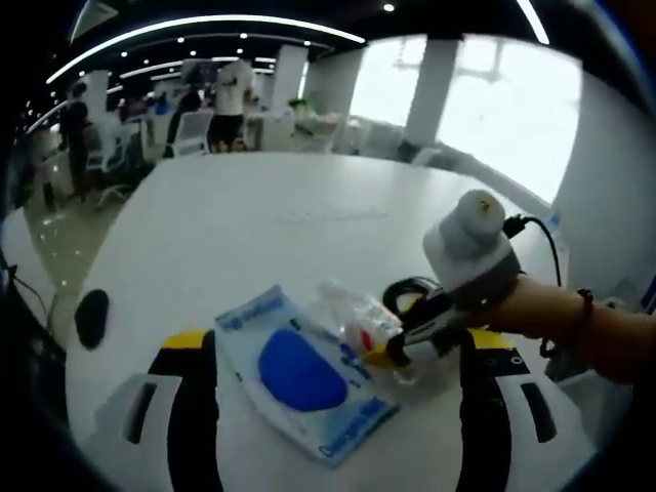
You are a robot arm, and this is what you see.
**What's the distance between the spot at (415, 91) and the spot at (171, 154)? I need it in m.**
Around 3.23 m.

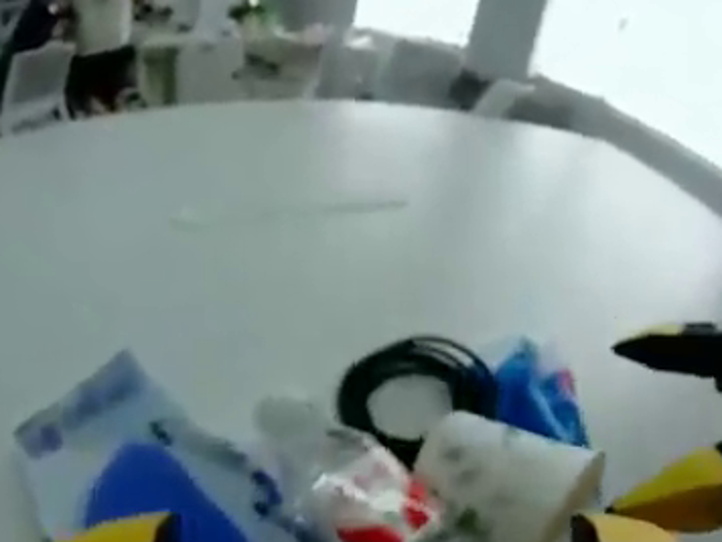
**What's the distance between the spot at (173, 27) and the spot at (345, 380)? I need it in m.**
Around 5.49 m.

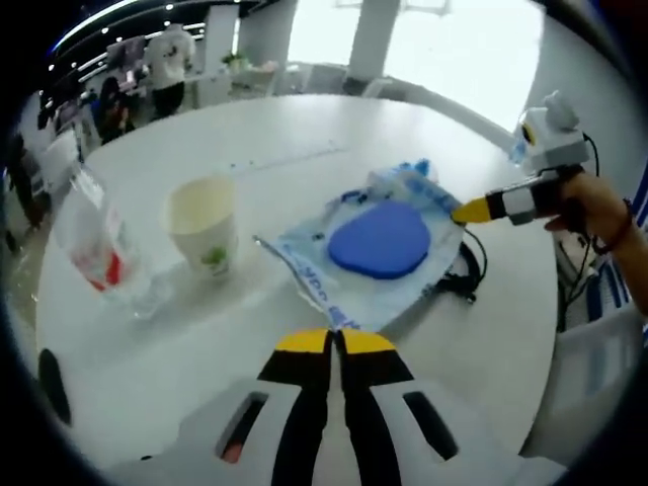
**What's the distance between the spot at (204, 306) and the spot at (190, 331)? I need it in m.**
Around 0.03 m.

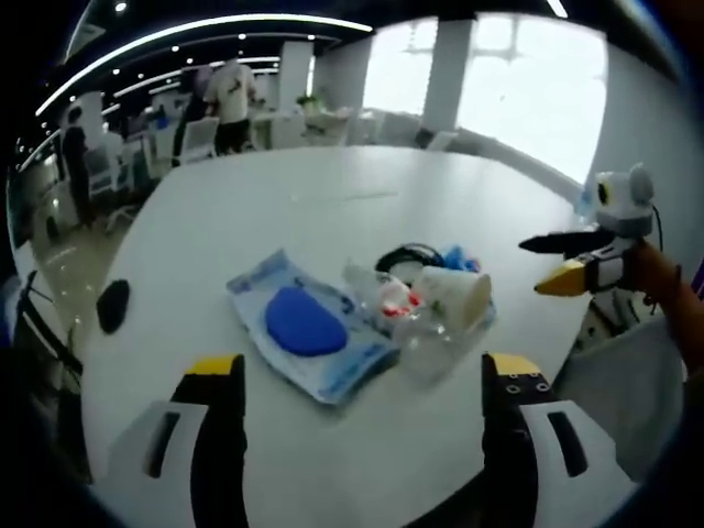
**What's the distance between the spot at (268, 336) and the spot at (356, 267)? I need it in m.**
Around 0.14 m.

